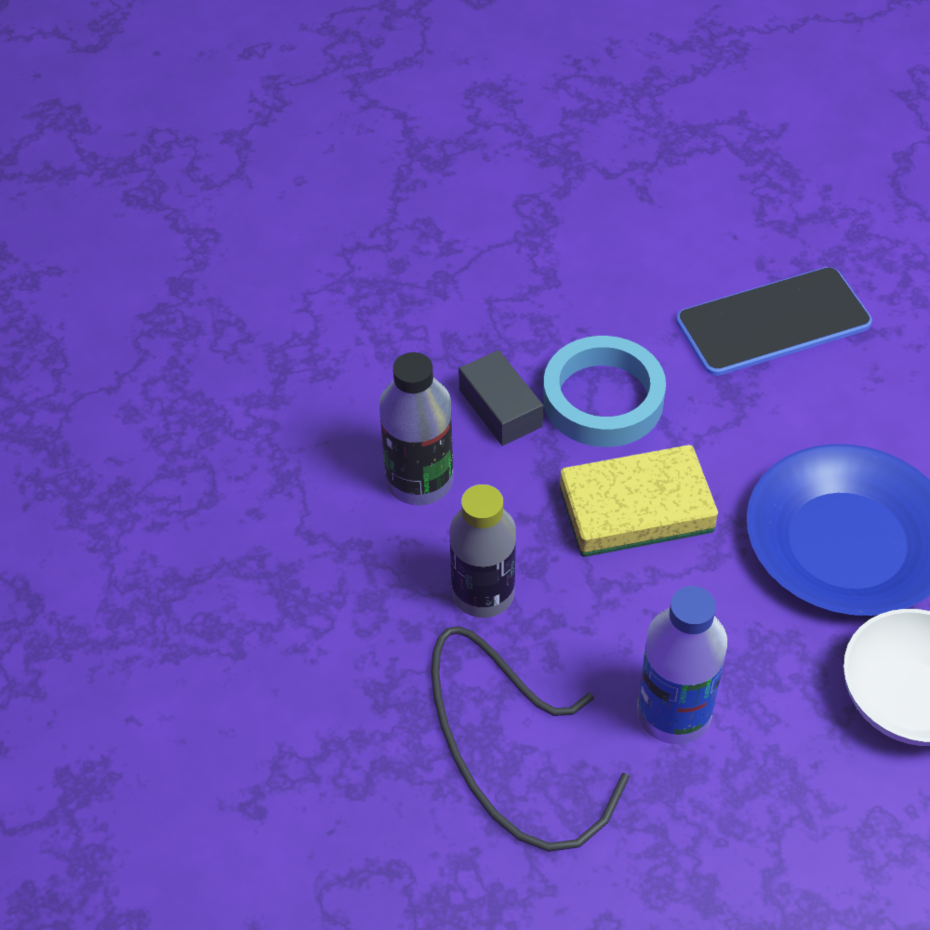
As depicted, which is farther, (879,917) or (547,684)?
(547,684)

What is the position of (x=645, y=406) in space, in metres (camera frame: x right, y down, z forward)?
(0.149, -0.048, 1.354)

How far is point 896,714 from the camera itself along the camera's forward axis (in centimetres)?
120.2

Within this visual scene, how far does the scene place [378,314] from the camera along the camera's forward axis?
1.453 metres

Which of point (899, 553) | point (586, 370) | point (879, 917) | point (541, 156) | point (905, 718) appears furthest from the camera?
point (541, 156)

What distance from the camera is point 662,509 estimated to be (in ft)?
4.227

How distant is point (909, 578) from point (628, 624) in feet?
0.722

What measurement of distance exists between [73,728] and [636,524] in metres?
0.453

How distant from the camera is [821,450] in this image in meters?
1.328

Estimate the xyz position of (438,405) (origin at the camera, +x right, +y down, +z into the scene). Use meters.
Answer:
(-0.020, -0.045, 1.250)

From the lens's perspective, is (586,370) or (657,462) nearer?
(657,462)

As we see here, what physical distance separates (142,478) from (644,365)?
1.402ft

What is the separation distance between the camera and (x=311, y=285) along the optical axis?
1475 mm

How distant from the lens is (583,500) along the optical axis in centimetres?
129.4

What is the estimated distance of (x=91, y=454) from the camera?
4.473ft

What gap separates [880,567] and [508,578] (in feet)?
0.965

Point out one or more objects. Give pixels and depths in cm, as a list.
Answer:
- block (500,397): 135.4 cm
- phone (773,321): 143.0 cm

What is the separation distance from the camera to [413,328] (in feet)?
4.731
